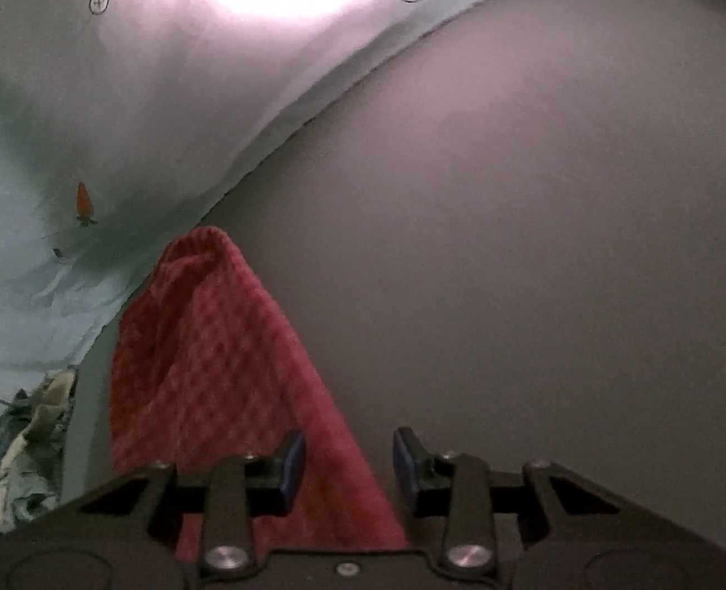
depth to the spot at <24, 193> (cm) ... 41.0
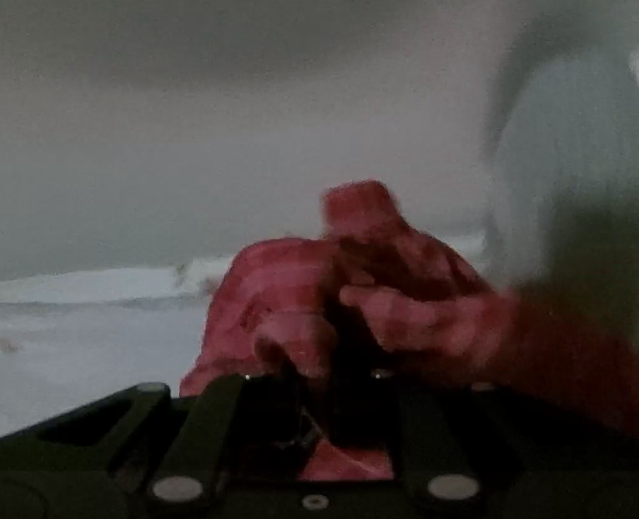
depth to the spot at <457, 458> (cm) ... 6.3
